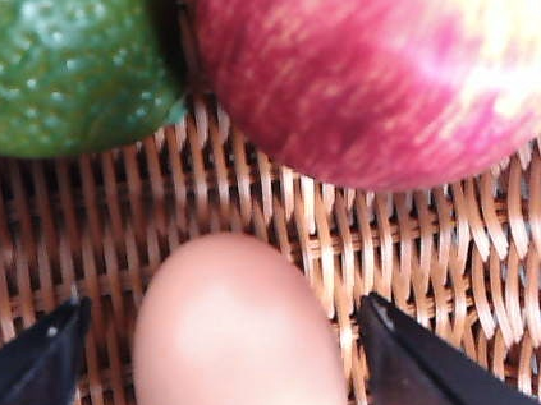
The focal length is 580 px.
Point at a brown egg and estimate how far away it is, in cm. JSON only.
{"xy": [241, 385], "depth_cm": 10.8}
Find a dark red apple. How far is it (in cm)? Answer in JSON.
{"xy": [402, 21], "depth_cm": 6.9}
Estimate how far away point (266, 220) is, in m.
0.143
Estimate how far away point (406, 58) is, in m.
0.071
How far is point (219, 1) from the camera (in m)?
0.083
